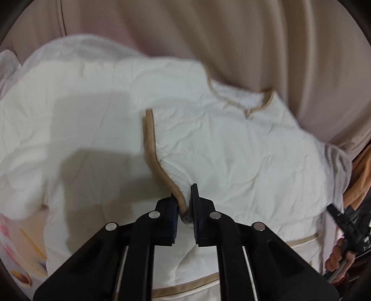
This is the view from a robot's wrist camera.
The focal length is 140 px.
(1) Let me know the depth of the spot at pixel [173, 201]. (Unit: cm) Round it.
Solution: About 10 centimetres from the camera.
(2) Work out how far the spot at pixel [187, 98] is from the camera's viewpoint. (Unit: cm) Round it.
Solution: I'd say 21 centimetres.
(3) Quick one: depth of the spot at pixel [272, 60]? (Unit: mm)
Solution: Maybe 180 millimetres.
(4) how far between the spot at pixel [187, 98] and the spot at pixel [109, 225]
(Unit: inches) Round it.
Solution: I get 8 inches.
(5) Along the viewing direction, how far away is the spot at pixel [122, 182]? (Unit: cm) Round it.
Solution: It's 15 centimetres away.
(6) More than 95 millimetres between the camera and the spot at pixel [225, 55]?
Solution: yes
